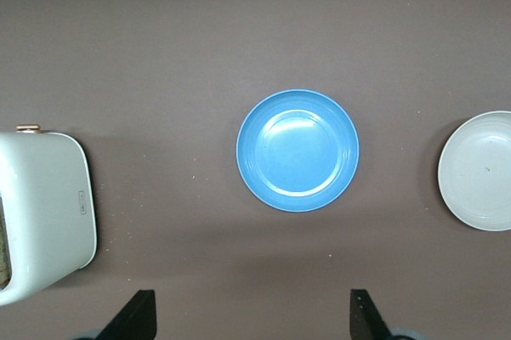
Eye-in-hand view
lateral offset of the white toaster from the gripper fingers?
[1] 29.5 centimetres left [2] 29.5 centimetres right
1
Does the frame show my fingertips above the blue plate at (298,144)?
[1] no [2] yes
1
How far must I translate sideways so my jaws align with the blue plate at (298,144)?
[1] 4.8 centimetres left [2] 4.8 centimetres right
2
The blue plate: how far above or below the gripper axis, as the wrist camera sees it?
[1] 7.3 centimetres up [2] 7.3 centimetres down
1
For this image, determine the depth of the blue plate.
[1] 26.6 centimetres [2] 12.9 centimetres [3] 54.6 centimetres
3
